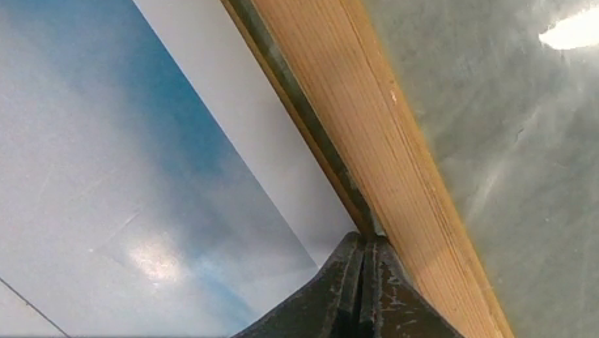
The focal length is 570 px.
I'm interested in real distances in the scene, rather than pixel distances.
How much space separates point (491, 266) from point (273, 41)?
98 millimetres

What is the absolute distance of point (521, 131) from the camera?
0.485 feet

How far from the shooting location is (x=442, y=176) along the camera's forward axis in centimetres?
15.0

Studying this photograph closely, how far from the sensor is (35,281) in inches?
5.52

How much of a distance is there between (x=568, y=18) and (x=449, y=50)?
0.109ft

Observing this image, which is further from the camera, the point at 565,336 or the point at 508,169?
the point at 565,336

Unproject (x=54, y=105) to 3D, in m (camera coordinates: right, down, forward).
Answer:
(-0.048, -0.013, 0.123)

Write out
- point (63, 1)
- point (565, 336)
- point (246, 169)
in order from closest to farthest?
point (63, 1)
point (246, 169)
point (565, 336)

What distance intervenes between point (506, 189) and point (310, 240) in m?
0.06

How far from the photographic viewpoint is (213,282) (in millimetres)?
149

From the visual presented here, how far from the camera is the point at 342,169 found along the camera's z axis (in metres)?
0.14

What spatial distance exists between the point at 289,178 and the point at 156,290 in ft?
0.14

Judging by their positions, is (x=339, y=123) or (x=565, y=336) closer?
(x=339, y=123)

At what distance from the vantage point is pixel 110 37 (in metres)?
0.12

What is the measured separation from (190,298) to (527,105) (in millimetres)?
102

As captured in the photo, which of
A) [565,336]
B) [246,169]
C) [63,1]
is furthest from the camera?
[565,336]

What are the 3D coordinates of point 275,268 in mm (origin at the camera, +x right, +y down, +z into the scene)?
(-6, 26, 149)

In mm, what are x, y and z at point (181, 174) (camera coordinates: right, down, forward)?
(-26, 1, 134)

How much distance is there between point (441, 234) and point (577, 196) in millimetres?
53

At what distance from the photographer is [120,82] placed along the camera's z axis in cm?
12.2

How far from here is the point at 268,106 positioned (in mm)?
128

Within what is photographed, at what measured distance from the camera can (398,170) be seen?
5.16 inches

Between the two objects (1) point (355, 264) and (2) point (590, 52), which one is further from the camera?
(2) point (590, 52)
